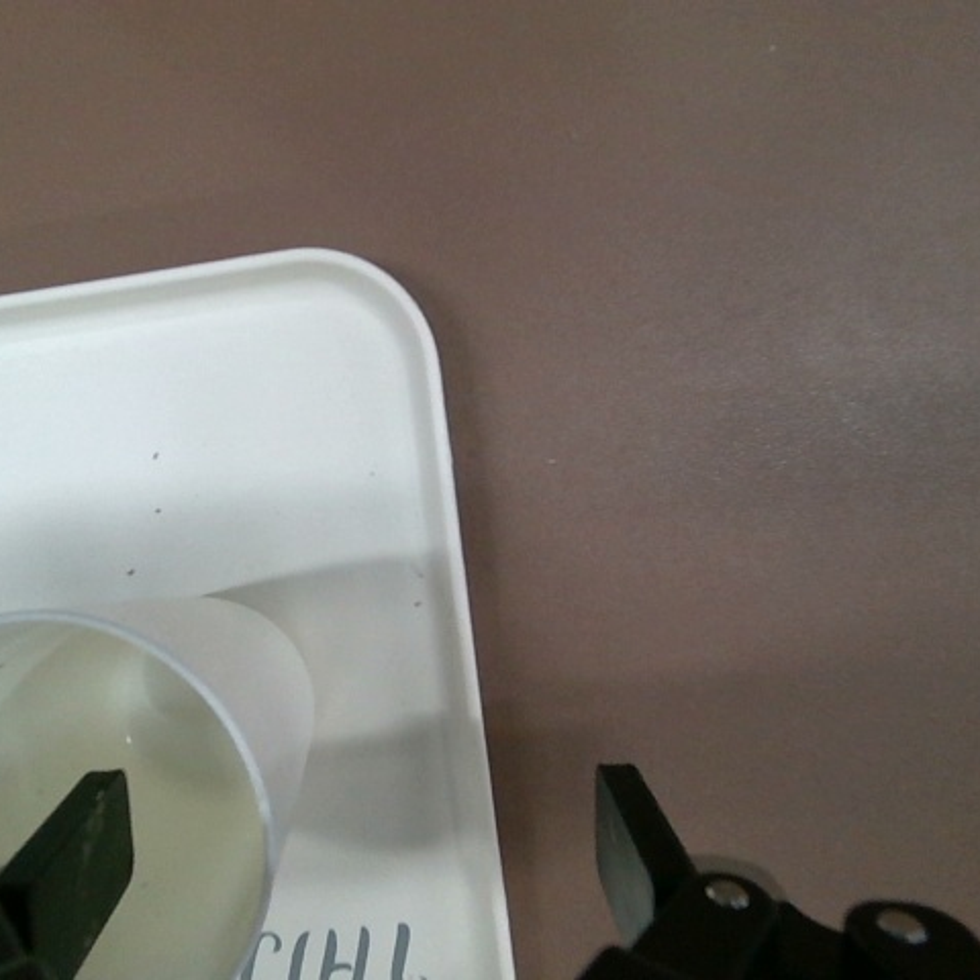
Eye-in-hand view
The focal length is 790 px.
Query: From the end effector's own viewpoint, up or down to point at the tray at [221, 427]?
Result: up
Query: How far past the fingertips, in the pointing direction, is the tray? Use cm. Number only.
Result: 5.5
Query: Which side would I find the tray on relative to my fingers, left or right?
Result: left
